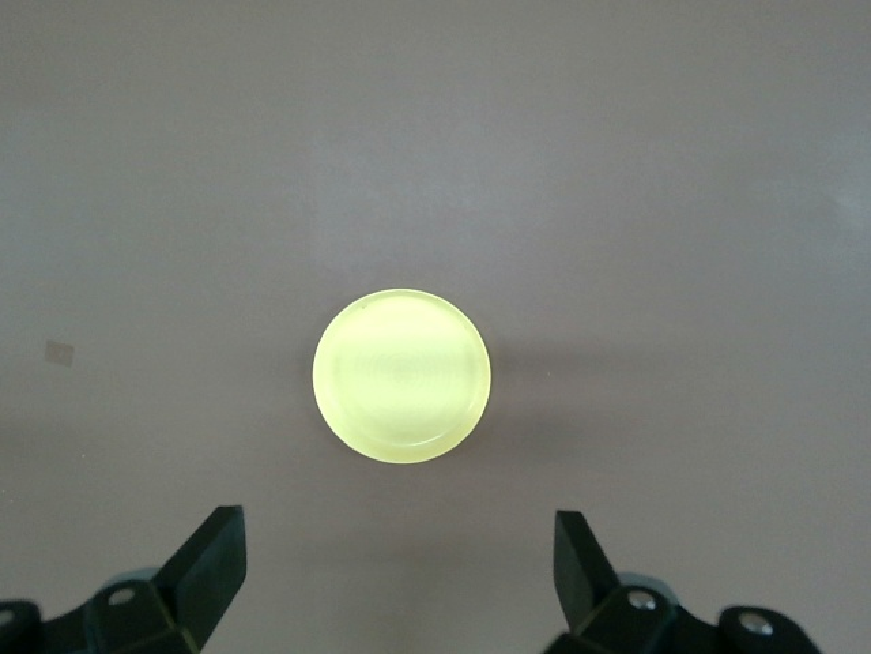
Q1. Along the gripper's axis, how far is the yellow plate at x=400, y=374 ahead of the jaws? Measure in cm. A rough figure will do. Digits only.
A1. 40

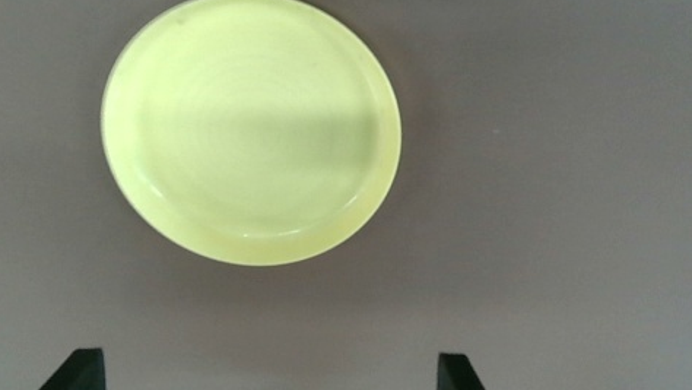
Q2. Along the gripper's axis, how far is the yellow plate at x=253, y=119 ahead of the jaws? Measure in cm. A rough figure will do. Digits only.
A2. 21

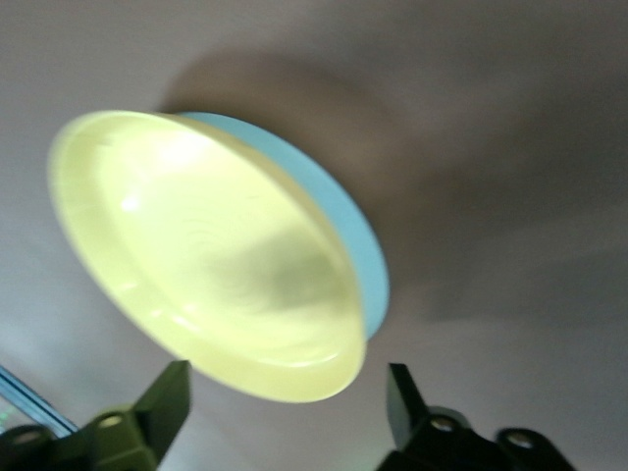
Q3. Along the gripper's axis, how far is the yellow plate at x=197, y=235 ahead of the jaws? Measure in cm. A rough figure will do. Digits only.
A3. 4

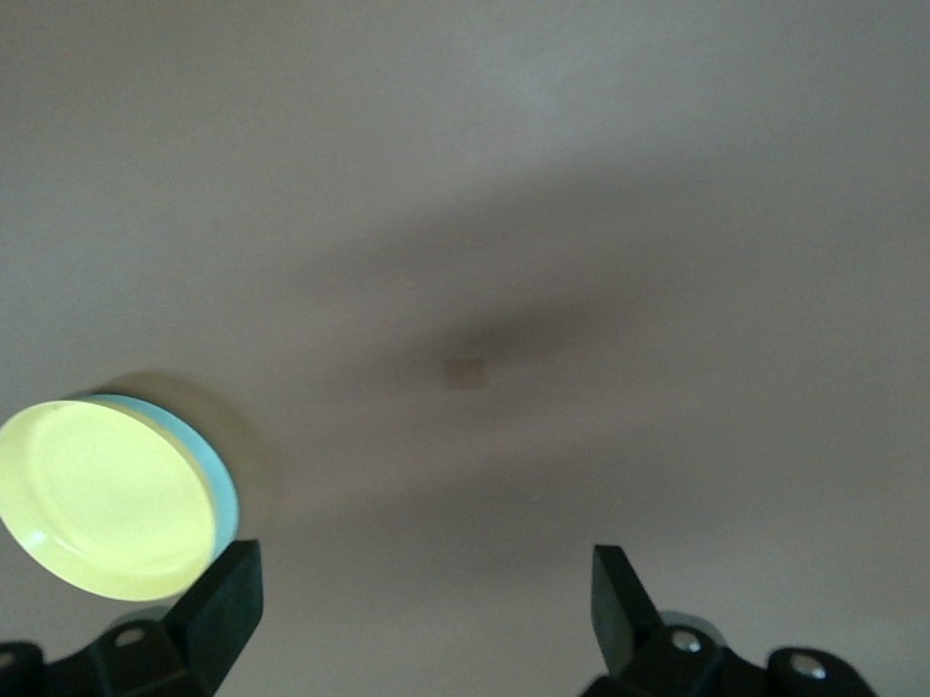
Q4. Along the gripper's axis, how far is the yellow plate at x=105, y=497 ahead of the jaws? Measure in cm. A rough figure will do. Digits only.
A4. 28

